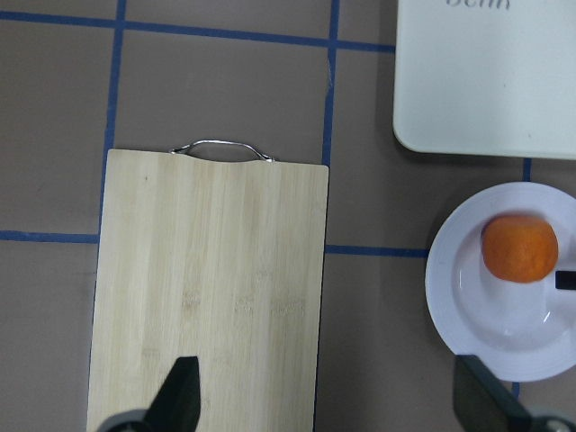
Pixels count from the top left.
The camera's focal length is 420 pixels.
how far ahead of the gripper tips is the round plate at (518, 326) along its axis
A: 30 cm
B: 19 cm
C: 12 cm
D: 7 cm
A
If the end effector should aim straight at the orange, what in-plane move is needed?
A: 22 cm to the right, 0 cm up
B: 22 cm to the left, 0 cm up
A
State the lateral offset of the round plate with respect to the gripper tips.
A: 25 cm to the left
B: 25 cm to the right
B
What's the approach-axis offset to the orange from the fingertips?
A: 7 cm
B: 14 cm
C: 27 cm
C
